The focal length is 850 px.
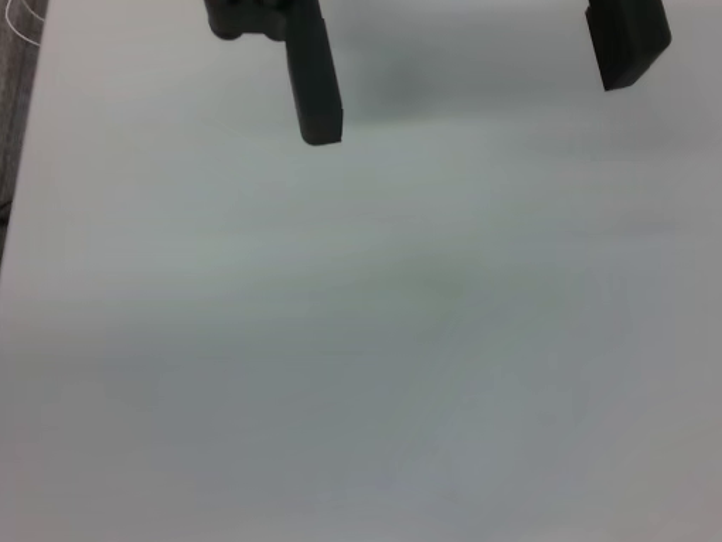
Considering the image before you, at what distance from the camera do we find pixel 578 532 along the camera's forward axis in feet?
0.668

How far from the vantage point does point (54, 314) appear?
24.5 cm

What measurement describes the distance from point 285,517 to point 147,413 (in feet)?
0.154

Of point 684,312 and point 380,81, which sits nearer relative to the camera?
point 684,312

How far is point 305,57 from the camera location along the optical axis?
0.175 meters

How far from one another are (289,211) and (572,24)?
0.348 ft

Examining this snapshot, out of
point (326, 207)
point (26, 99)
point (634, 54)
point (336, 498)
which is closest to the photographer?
point (634, 54)

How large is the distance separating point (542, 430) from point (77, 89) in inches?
7.04

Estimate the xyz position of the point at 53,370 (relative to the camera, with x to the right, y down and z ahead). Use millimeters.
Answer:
(-84, 27, 238)

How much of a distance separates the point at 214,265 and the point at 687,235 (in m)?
0.131

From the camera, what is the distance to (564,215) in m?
0.239

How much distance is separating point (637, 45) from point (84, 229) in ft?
0.540

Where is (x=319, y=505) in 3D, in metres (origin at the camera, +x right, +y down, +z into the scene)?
(-0.010, 0.058, 0.214)

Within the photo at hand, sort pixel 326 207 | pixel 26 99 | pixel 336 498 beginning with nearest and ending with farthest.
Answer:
pixel 336 498, pixel 326 207, pixel 26 99

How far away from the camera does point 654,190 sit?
239 mm

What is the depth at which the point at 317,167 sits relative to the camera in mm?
255

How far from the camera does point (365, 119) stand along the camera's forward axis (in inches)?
10.25

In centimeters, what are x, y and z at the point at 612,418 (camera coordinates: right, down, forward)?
(6.3, 3.7, 21.4)

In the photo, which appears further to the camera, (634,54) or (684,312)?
(684,312)

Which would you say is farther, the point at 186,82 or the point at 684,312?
the point at 186,82

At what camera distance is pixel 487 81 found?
26.1 cm

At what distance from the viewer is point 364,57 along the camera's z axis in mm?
270

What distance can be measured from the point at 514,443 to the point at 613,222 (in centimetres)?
6.8
